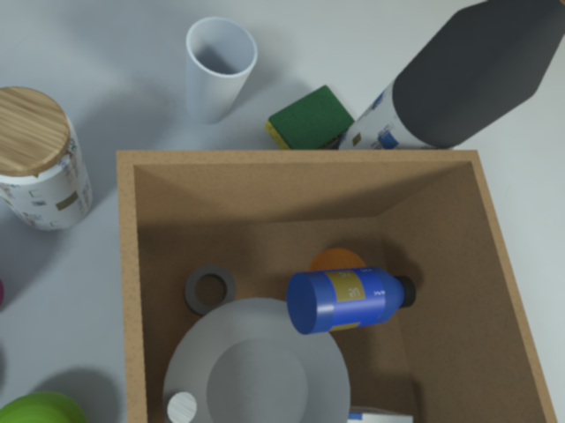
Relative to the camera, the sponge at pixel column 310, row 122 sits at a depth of fifty-one centimetres.
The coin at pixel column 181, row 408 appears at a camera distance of thirty-five centimetres.
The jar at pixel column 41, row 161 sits twenty-nine centimetres from the camera.
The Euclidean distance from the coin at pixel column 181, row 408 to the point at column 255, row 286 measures fourteen centimetres.
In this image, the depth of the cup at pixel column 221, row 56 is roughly forty-six centimetres.
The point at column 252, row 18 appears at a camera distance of fifty-seven centimetres.
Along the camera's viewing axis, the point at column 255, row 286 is forty-five centimetres out.
